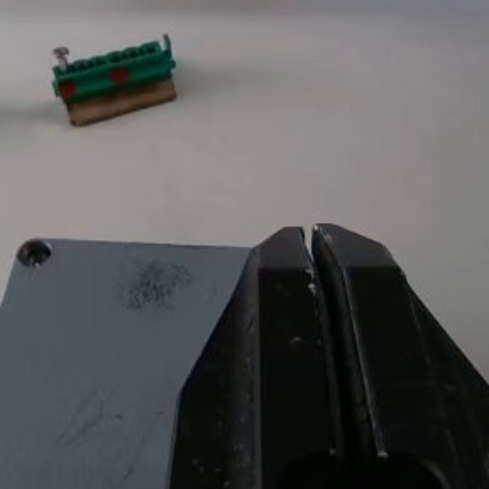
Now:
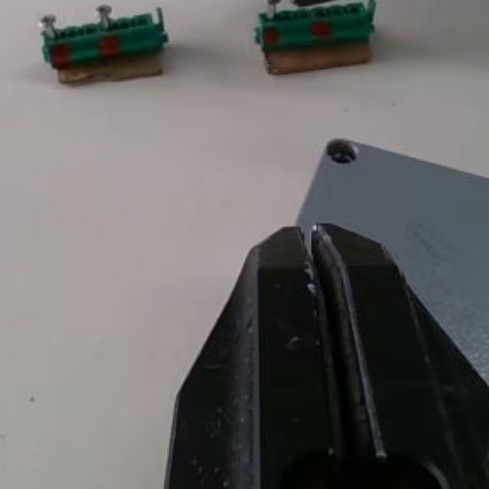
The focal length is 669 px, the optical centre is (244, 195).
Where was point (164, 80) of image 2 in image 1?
out of view
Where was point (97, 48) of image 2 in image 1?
out of view
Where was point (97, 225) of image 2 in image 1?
out of view
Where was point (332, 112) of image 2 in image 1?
[139, 158]
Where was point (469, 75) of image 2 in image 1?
[274, 98]
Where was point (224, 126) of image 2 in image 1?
[28, 190]
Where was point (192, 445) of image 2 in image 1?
on the gripper
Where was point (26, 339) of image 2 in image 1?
out of view
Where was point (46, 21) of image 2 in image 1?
out of view
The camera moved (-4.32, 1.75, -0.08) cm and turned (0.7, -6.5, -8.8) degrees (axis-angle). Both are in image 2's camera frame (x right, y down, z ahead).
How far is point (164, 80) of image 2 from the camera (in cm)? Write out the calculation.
Match in image 1: out of view, so can't triangulate
Depth ≈ 27.0 cm
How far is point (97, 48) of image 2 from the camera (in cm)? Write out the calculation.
Match in image 1: out of view, so can't triangulate
Depth ≈ 26.4 cm
